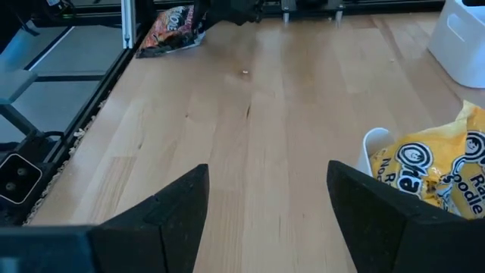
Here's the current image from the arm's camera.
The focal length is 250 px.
I need to know whether the yellow packet at (428, 164) is less than 0.06 metres from the hand's fingertips. no
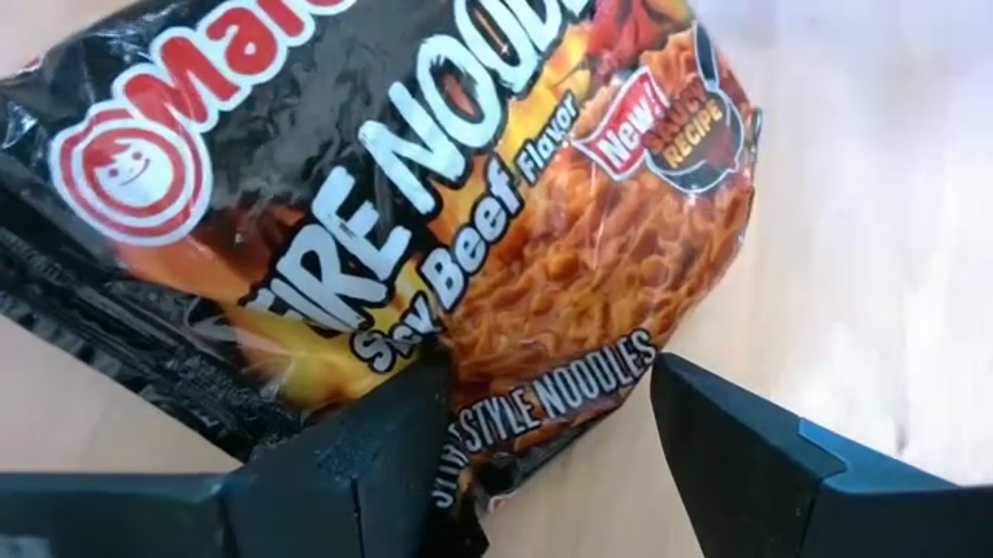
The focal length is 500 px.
I need to know whether the dark Maruchan packet at (464, 202) is less than 0.06 metres from the hand's fingertips. yes
